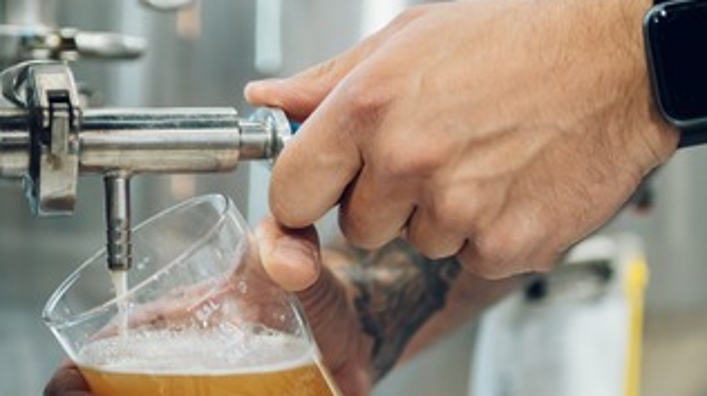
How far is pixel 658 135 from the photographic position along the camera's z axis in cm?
66

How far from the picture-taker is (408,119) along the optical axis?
0.62m

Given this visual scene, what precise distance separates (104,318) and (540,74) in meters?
0.19

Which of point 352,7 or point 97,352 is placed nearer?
point 97,352

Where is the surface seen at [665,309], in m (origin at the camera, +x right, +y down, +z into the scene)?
(0.28, 0.10, 1.53)

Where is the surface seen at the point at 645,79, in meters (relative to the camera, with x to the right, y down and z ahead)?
(0.11, -0.04, 0.65)

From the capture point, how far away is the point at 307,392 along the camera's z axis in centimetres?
65

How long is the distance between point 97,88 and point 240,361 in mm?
496

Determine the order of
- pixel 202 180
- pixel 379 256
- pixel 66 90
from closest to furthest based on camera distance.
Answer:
pixel 66 90, pixel 379 256, pixel 202 180

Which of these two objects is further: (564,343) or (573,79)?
(564,343)

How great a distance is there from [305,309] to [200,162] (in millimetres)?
221

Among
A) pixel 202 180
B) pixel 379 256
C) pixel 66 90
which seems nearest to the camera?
pixel 66 90

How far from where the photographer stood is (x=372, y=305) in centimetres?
87

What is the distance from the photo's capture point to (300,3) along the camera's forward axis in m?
1.16

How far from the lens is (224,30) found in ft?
3.76

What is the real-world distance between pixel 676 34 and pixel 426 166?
107mm

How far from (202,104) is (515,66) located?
0.51 meters

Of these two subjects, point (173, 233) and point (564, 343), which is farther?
point (564, 343)

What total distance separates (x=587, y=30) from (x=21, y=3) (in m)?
0.43

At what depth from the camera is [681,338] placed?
61.6 inches

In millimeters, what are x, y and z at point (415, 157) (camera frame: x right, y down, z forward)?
(22, -15, 621)

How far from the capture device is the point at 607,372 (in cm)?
129

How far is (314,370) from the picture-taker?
65 cm
